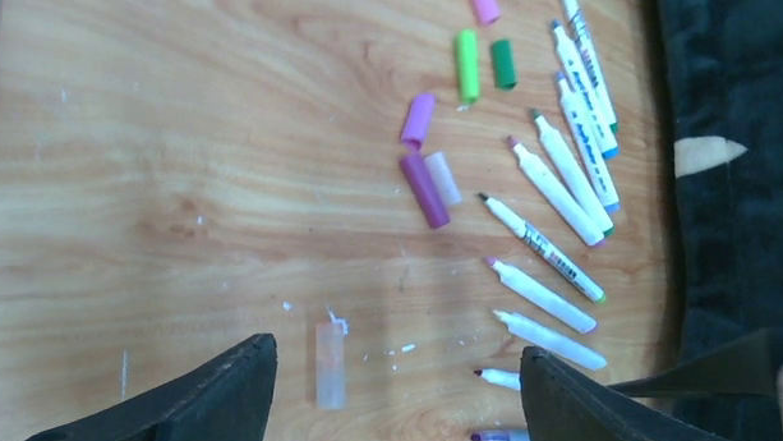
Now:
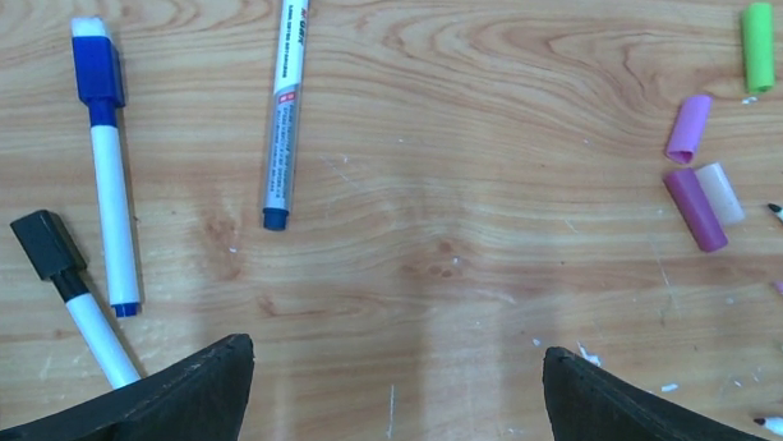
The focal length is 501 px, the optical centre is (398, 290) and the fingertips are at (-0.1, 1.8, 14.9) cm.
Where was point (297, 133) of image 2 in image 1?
out of view
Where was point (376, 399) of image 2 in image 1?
[103, 368]
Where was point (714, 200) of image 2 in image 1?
[439, 184]
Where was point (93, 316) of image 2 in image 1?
out of view
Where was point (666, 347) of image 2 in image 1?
[404, 311]
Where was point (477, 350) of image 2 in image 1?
[224, 314]
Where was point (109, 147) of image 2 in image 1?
out of view
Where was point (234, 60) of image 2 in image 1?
out of view
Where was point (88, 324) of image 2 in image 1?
out of view
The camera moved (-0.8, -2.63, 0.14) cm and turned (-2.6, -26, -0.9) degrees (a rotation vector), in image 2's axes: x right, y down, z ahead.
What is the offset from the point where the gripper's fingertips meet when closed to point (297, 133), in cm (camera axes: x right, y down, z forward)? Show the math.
Same point in image 1: out of view, so can't triangulate
Estimated depth ≈ 20.7 cm
Right of the camera = (x − centre x) × depth / focal length = (297 − 398) × 20.7 / 501 = -4.2 cm
Down from the camera = (y − centre y) × depth / focal length = (133 − 290) × 20.7 / 501 = -6.5 cm
From the fingertips = (right, down, depth) − fingertips = (-4.2, -6.5, 20.7) − (-0.1, 1.8, 14.9) = (-4.1, -8.3, 5.8) cm
Between the fingers? no
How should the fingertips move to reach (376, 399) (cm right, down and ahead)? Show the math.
Same point in image 1: (103, 368)
Lens distortion: small
Corrected for the turn = (103, 368) rotated by (2.6, 26, 0.9) degrees = (359, 333)
Shift in y = 333 − 399 = -66 px
Pixels from centre = 333 − 290 = 43 px
Depth = (focal length × move down − pixels from centre × move ahead) / shift = (501 × (-2.63) − 43 × 0.14) / (-66) = (-1317.63 − 6.02) / (-66) = -1323.65 / (-66) = 20.1 cm
Right of the camera = (x − centre x) × depth / focal length = (376 − 398) × 20.1 / 501 = -0.9 cm
Down from the camera = (y − centre y) × depth / focal length = (399 − 290) × 20.1 / 501 = 4.4 cm
From the fingertips = (right, down, depth) − fingertips = (-0.9, 4.4, 20.1) − (-0.1, 1.8, 14.9) = (-0.8, 2.6, 5.2) cm
Between the fingers? no
